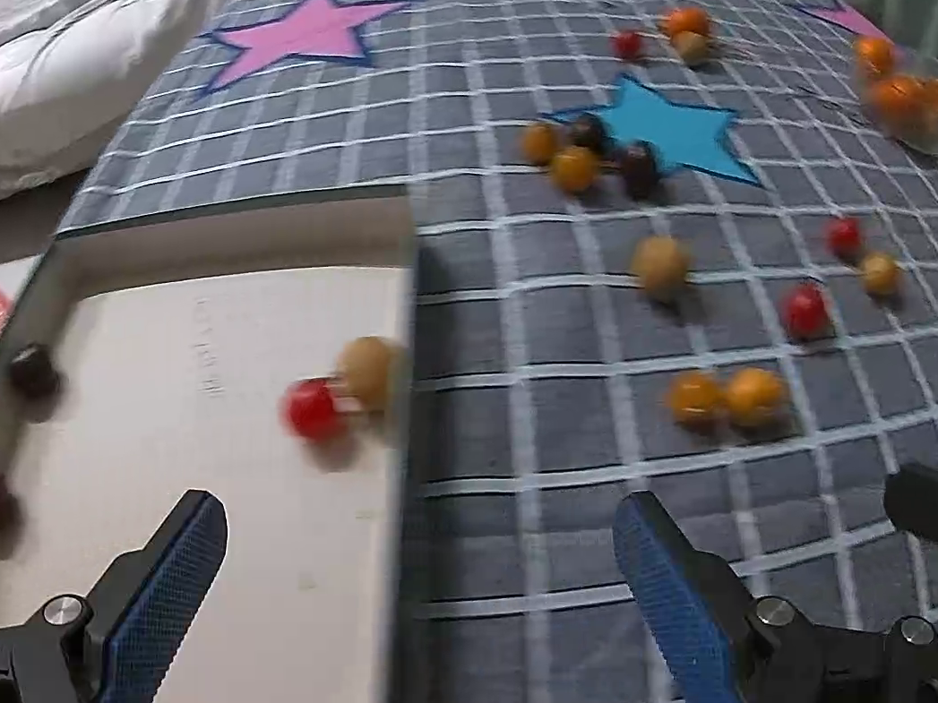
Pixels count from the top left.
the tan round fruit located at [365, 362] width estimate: 0.8in
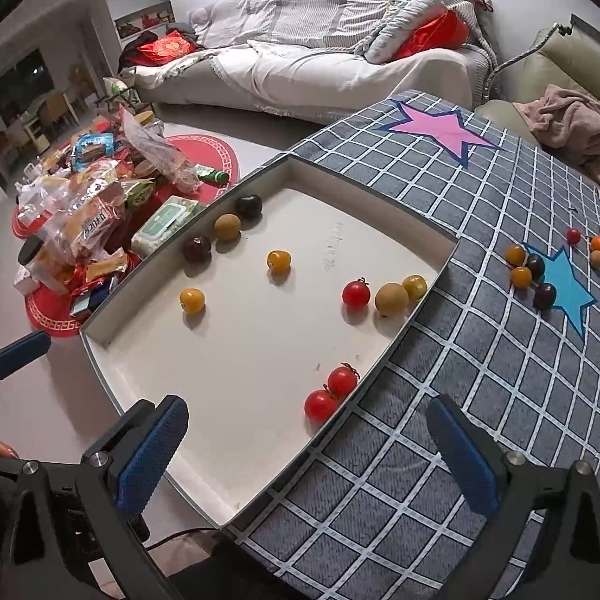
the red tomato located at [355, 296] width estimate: 0.9in
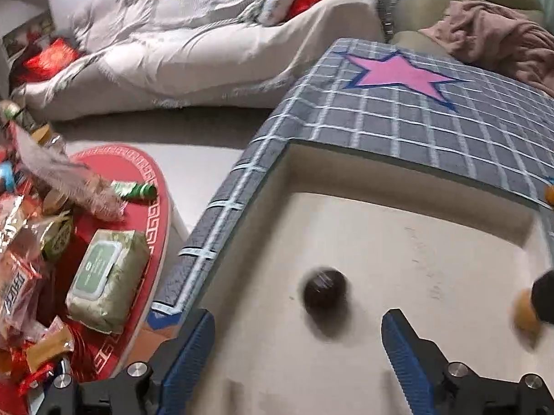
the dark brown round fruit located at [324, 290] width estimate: 0.9in
